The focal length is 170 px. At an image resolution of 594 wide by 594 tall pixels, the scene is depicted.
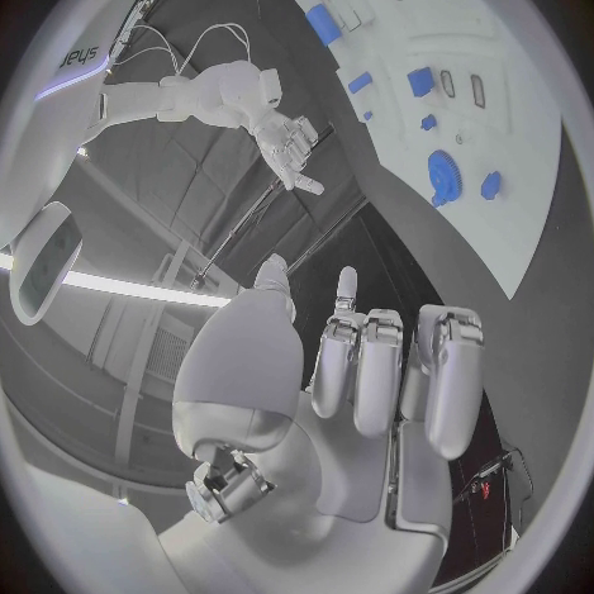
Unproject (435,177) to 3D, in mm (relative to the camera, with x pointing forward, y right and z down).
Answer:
(180, 200, -138)

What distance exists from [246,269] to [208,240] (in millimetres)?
360

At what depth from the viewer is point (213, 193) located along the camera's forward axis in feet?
3.258

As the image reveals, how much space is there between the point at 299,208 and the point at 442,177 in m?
1.053

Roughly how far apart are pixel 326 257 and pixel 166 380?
210.4 cm

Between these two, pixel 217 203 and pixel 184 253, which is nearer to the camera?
pixel 217 203

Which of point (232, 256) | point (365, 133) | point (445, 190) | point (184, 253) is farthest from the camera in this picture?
point (184, 253)

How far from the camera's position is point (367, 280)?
0.851 m

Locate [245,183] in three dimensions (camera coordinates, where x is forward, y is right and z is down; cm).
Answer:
(98.6, -33.2, -58.3)

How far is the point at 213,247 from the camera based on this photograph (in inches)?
47.34

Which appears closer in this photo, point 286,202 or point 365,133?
point 365,133

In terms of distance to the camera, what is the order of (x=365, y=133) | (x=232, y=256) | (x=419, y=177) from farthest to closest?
1. (x=232, y=256)
2. (x=365, y=133)
3. (x=419, y=177)

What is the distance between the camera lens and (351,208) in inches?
44.33

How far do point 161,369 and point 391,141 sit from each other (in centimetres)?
245.5

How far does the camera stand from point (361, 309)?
82.7 cm

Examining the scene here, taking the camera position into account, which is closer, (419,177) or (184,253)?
(419,177)

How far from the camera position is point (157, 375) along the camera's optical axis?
1575mm

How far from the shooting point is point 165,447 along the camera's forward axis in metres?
1.359

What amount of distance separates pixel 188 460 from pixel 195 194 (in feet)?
7.453

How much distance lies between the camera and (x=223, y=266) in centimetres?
132.7

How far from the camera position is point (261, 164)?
0.926 metres

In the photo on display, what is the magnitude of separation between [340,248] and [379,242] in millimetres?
266

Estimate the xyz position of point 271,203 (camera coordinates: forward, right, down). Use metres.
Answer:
(1.096, -0.172, -0.508)
